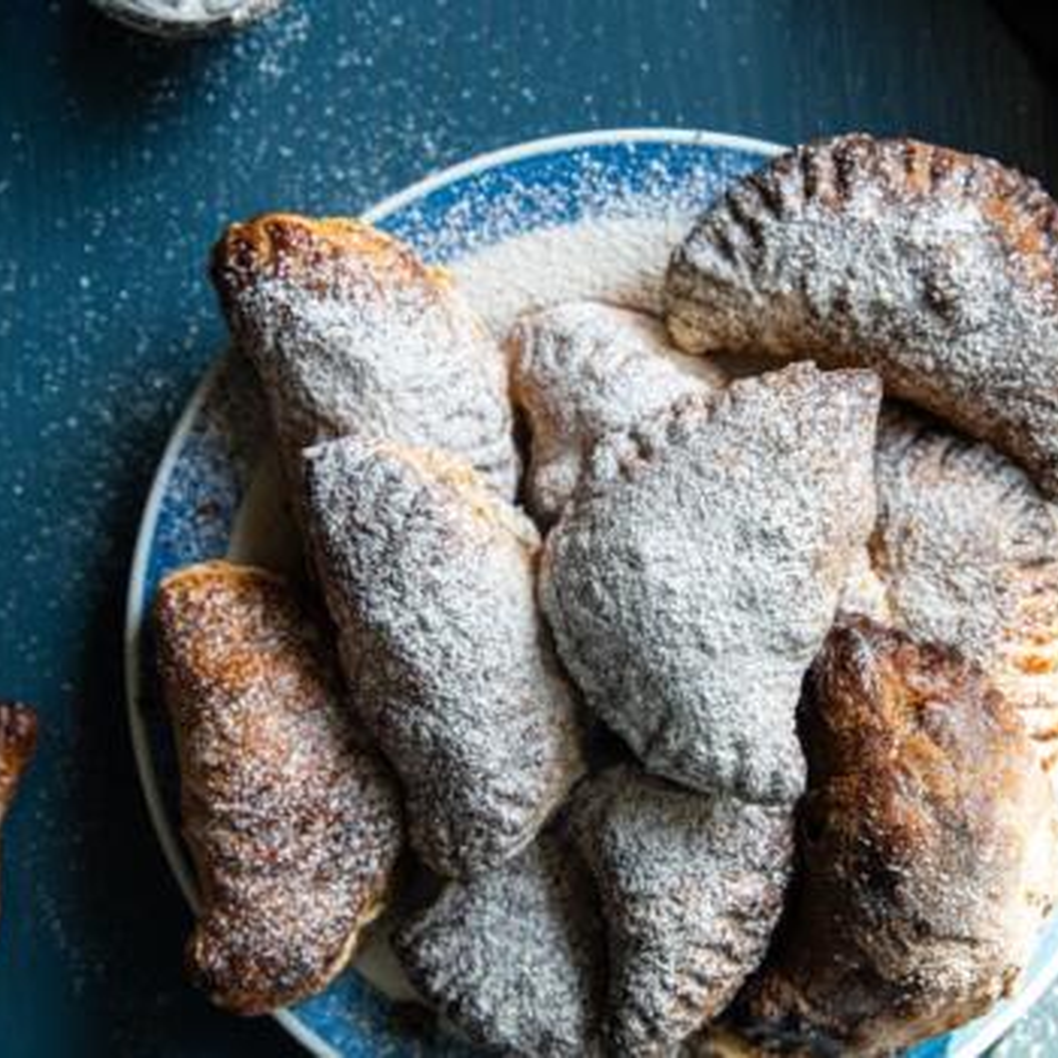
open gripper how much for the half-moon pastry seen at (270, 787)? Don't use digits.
five centimetres
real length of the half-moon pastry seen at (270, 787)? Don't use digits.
eleven centimetres
